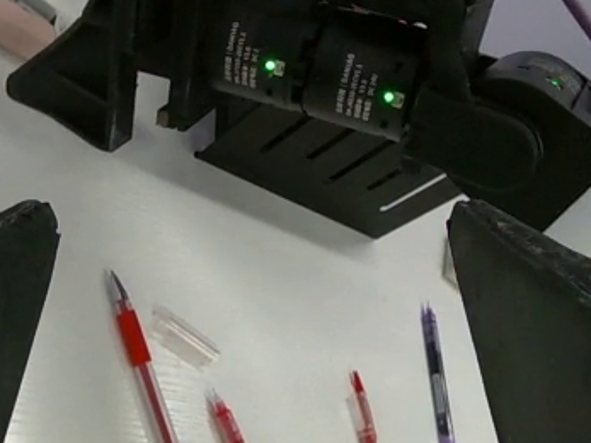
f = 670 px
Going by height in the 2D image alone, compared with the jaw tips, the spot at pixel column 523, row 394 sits lower.
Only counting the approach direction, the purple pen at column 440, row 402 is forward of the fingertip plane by 8.2 cm.
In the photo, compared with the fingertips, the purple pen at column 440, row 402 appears lower.
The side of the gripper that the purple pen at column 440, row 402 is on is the right.
